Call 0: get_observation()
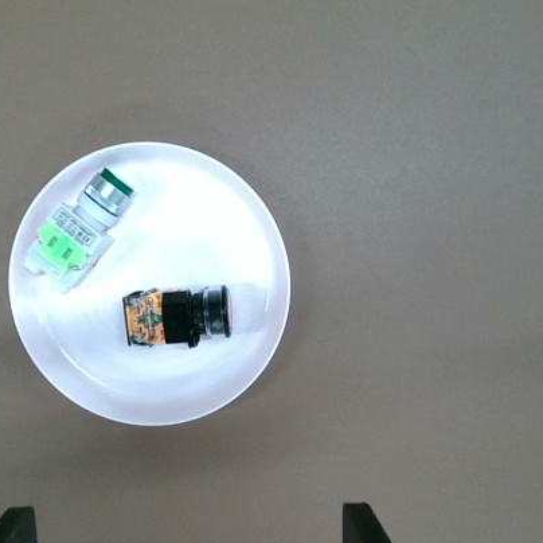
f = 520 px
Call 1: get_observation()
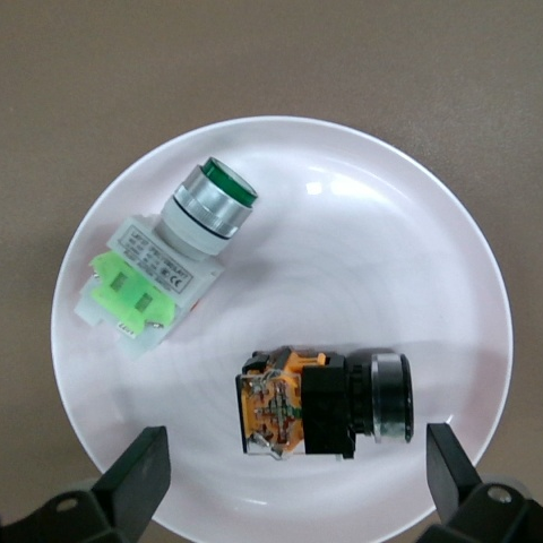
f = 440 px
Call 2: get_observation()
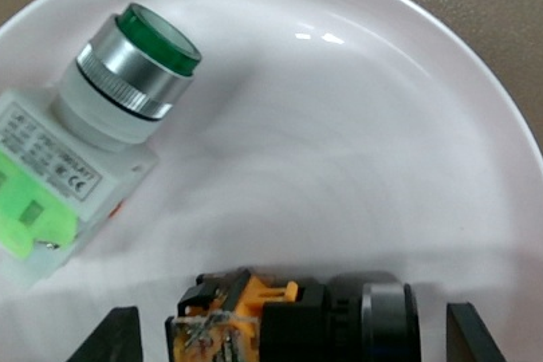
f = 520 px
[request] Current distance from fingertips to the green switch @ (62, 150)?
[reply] 8.5 cm
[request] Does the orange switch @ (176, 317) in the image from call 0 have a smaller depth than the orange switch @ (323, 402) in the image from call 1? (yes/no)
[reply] no
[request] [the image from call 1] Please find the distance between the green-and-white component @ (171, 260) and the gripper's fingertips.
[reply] 7.9 cm
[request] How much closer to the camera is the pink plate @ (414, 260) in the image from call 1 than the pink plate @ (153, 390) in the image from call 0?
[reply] 17.9 cm
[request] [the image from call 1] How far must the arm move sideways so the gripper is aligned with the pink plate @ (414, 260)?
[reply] 4.8 cm to the right
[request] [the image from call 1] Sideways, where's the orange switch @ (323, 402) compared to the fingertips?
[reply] 1.0 cm to the right
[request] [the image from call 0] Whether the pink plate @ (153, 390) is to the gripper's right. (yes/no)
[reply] no
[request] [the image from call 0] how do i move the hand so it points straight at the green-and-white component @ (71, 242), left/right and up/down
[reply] 8.2 cm to the left, 9.2 cm up
